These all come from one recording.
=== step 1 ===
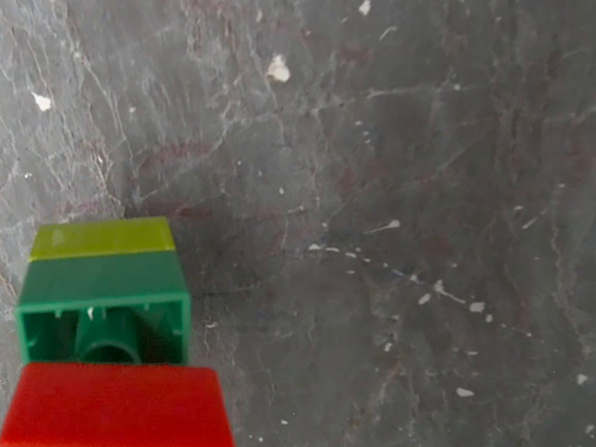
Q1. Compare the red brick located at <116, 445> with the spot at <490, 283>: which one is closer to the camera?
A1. the red brick located at <116, 445>

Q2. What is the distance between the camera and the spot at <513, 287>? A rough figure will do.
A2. approx. 9 in

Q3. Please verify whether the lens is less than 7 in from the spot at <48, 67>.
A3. yes

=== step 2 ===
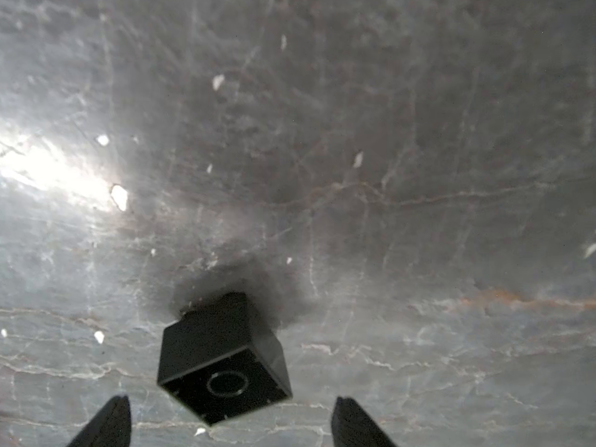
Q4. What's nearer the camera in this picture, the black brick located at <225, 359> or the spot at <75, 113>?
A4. the spot at <75, 113>

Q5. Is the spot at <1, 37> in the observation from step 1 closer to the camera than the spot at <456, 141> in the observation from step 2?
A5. no

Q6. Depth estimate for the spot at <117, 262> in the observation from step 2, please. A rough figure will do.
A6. approx. 3 in

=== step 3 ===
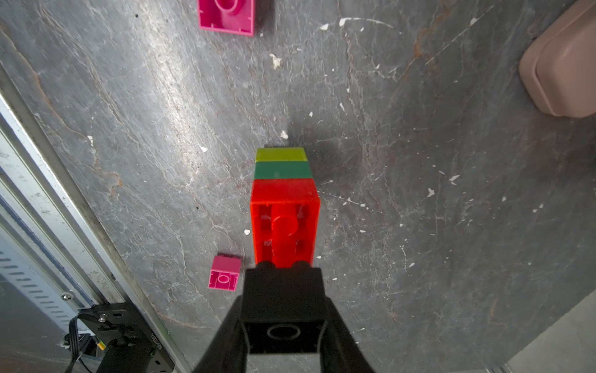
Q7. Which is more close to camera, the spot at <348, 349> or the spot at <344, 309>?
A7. the spot at <348, 349>

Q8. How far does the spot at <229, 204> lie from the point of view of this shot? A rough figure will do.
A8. approx. 8 in

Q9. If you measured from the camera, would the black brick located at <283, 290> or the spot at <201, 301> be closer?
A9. the black brick located at <283, 290>

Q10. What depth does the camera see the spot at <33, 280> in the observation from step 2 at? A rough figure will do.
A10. approx. 3 in

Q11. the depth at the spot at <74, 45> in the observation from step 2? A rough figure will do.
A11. approx. 2 in

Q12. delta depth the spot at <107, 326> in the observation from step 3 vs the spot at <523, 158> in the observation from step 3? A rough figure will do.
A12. approx. 3 in

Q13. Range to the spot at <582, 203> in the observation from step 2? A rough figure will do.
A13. approx. 5 in

